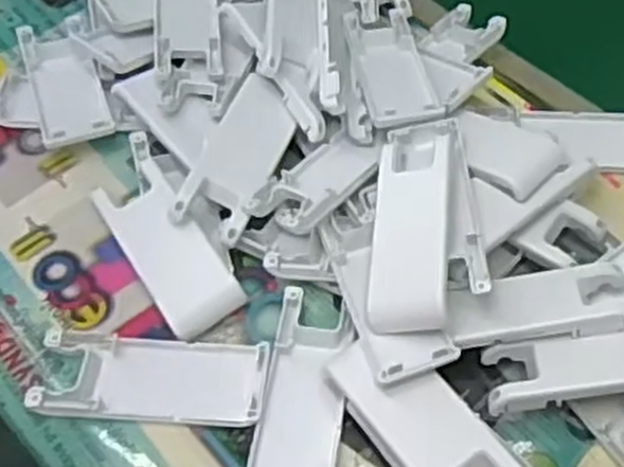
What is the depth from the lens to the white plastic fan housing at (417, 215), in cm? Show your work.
Opposite edges: (419, 127), (404, 334)
Physical size across the view ≈ 10.3 cm
Size in pixels = √((419 - 404)² + (334 - 127)²) = 208 px
Focal length ≈ 850 px
Depth = focal length · physical size / size in pixels = 850 · 10.3 / 208 = 42.1 cm
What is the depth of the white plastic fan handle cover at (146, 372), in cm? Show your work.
Opposite edges: (28, 389), (261, 407)
Physical size across the view ≈ 11.0 cm
Size in pixels = √((261 - 28)² + (407 - 389)²) = 234 px
Depth = focal length · physical size / size in pixels = 850 · 11.0 / 234 = 40.0 cm
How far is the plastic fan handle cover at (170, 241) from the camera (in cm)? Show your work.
Opposite edges: (129, 135), (236, 311)
Physical size across the view ≈ 10.9 cm
Size in pixels = √((236 - 129)² + (311 - 135)²) = 206 px
Depth = focal length · physical size / size in pixels = 850 · 10.9 / 206 = 45.0 cm
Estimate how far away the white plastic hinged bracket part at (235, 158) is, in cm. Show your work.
Opposite edges: (263, 76), (181, 216)
Physical size across the view ≈ 8.8 cm
Size in pixels = √((263 - 181)² + (216 - 76)²) = 162 px
Depth = focal length · physical size / size in pixels = 850 · 8.8 / 162 = 46.2 cm
